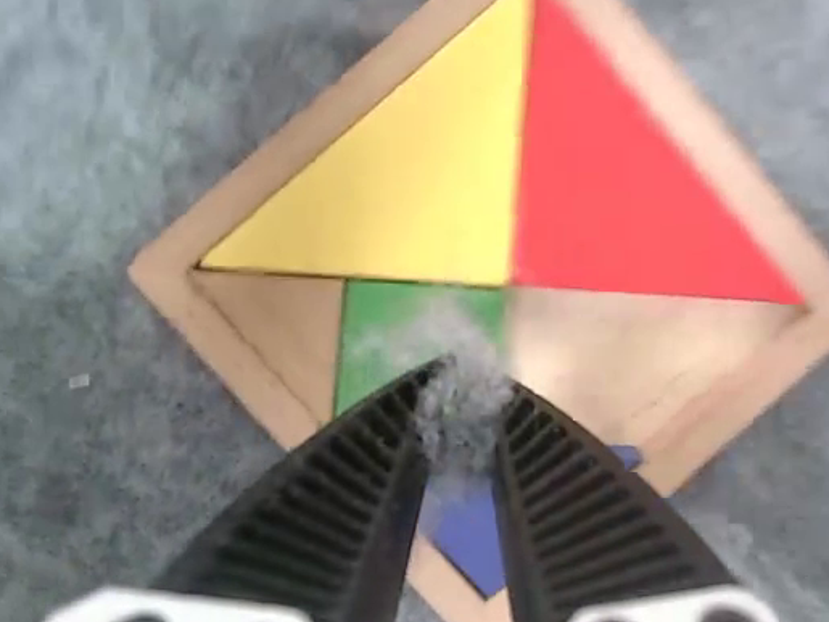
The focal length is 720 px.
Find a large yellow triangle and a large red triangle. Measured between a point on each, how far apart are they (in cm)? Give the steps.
Large yellow triangle: pixel (408, 200), depth ≈ 16.3 cm
Large red triangle: pixel (618, 216), depth ≈ 16.8 cm
Difference in the image plane ≈ 4.8 cm
Depth difference = 16.8 - 16.3 = 0.5 cm
Straight-line distance = √(difference in the image plane² + depth difference²) = √(4.8² + 0.5²) = 4.8 cm
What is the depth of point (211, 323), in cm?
16.2
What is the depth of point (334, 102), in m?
0.164
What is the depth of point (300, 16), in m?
0.167
